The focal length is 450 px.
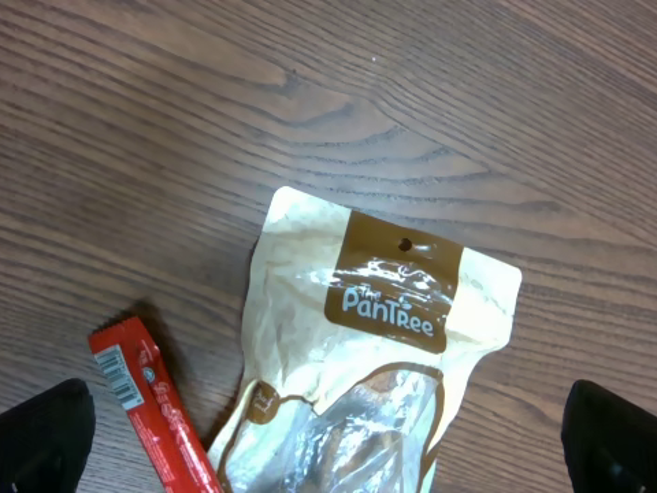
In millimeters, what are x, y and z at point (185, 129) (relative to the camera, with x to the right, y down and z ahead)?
(-74, -60, 228)

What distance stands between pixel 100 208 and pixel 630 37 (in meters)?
0.331

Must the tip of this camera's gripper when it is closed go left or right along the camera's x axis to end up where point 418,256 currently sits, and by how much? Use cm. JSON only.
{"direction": "right", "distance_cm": 5.1}

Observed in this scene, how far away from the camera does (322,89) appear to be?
0.241m

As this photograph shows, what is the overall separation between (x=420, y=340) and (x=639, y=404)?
192 millimetres

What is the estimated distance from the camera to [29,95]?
0.211 meters

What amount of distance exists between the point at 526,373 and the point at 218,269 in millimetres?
205

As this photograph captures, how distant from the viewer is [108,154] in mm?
221

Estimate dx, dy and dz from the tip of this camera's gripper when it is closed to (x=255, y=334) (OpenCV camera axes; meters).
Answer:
(-0.037, 0.013, 0.140)

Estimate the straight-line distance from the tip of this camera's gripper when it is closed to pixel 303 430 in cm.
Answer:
15.0

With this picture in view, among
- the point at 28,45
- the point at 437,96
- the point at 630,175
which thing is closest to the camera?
the point at 28,45

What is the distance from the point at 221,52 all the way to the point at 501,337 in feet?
0.726

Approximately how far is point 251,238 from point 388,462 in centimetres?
14.4

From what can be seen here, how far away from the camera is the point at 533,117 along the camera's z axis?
27.0cm

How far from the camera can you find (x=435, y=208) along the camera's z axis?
0.262 meters

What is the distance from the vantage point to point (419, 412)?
0.819 feet

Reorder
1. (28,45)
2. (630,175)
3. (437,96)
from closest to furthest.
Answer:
(28,45), (437,96), (630,175)

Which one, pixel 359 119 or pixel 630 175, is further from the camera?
pixel 630 175

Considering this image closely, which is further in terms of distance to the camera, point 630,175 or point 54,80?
point 630,175

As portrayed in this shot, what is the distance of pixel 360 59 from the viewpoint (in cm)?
24.4

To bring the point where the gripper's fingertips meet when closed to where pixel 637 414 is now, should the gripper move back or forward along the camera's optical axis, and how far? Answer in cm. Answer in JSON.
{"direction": "back", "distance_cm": 1.9}

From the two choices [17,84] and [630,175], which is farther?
[630,175]

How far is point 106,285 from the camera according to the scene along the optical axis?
22.7cm

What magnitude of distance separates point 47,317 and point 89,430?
16.1 cm

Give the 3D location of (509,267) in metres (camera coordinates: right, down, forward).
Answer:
(0.110, 0.013, 0.270)

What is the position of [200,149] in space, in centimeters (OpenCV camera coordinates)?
(-6.7, -5.0, 23.1)

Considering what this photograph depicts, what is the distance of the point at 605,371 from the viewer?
0.300 metres
